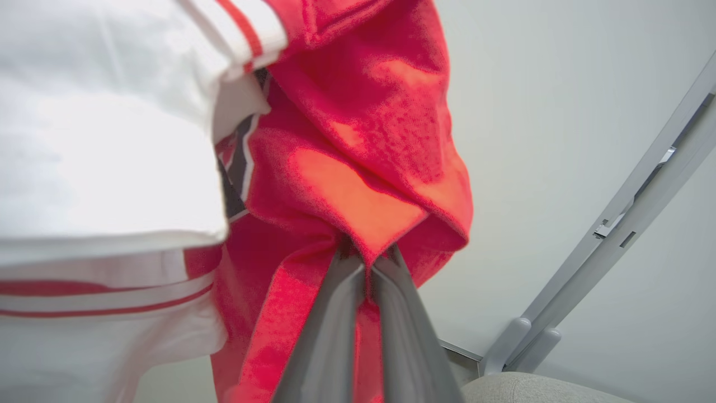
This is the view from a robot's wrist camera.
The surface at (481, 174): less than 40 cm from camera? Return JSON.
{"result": false}
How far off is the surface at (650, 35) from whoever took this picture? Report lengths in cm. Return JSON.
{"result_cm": 36.5}
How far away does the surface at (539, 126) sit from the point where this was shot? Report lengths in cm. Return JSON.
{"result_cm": 45.1}
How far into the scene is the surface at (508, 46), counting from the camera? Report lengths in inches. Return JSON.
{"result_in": 16.5}
